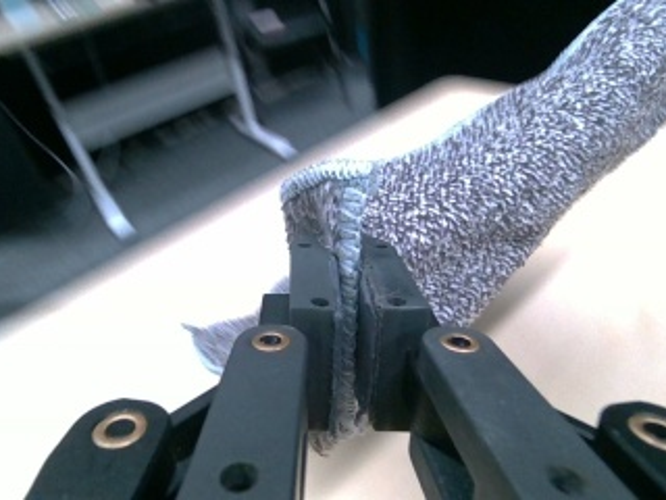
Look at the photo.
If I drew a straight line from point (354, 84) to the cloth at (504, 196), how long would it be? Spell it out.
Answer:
two hundred fifty centimetres
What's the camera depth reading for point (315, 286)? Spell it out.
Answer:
nine centimetres
